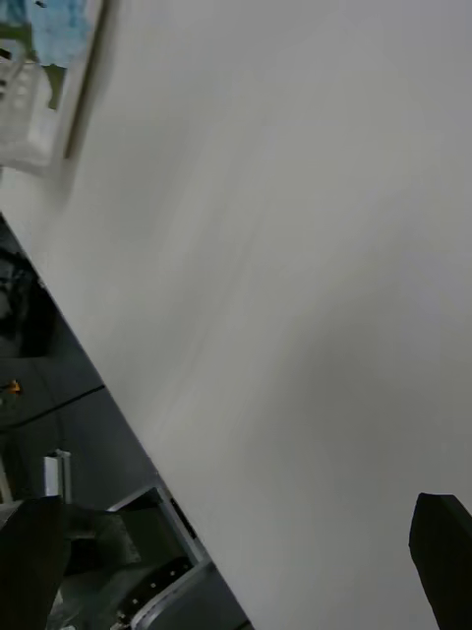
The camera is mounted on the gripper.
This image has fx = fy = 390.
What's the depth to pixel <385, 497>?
Roughly 27.9cm from the viewpoint.
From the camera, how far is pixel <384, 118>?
About 28.8cm.
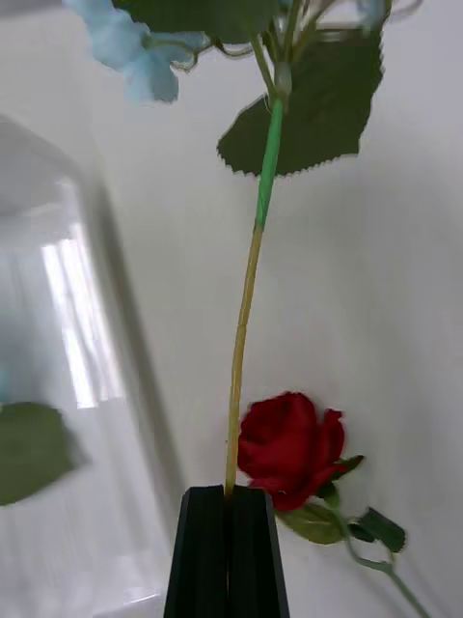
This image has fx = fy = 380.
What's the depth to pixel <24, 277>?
Roughly 30.1cm from the viewpoint.
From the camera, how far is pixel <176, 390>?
About 30.7cm.
